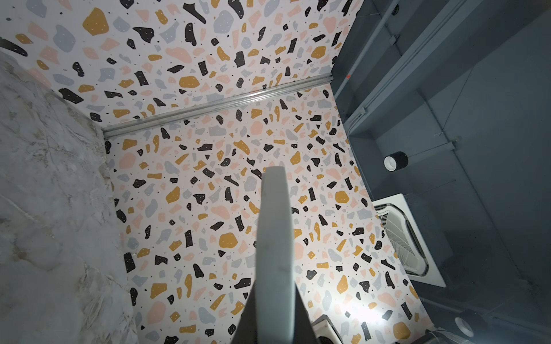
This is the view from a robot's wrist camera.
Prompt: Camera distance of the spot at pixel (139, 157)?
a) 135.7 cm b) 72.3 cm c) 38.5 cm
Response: b

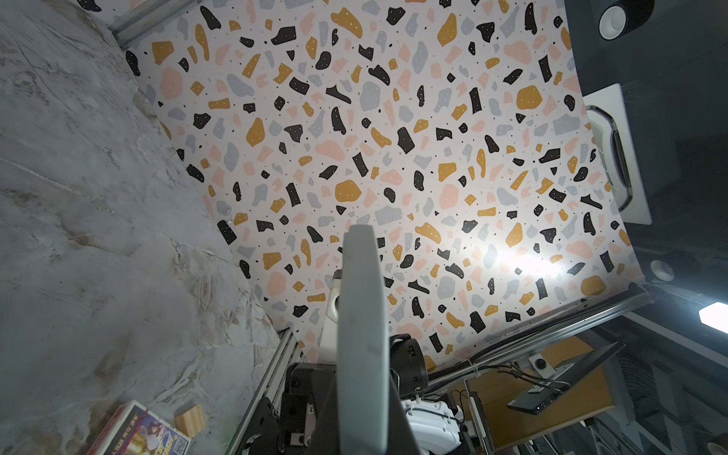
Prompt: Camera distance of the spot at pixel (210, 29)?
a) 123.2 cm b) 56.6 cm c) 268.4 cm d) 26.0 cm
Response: b

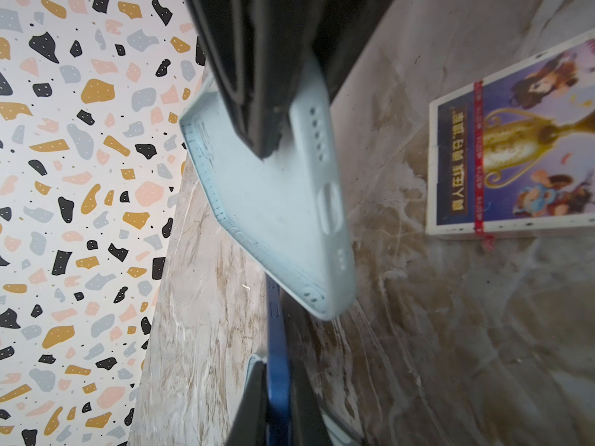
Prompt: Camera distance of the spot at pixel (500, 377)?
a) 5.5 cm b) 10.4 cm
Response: b

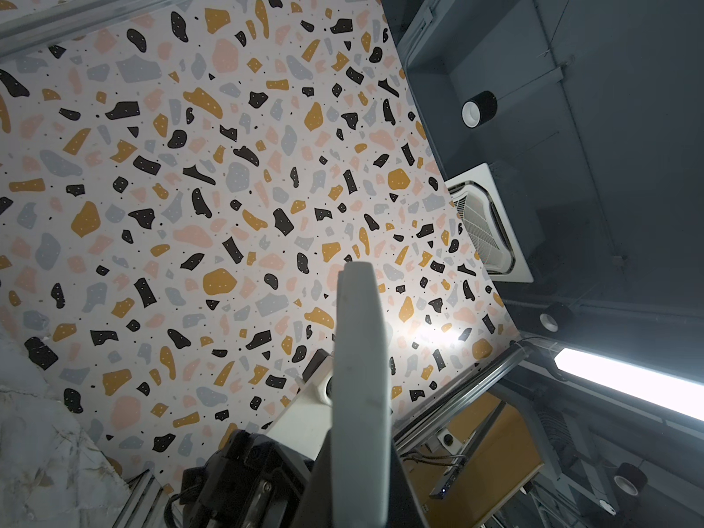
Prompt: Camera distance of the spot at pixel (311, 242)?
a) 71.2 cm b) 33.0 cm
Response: a

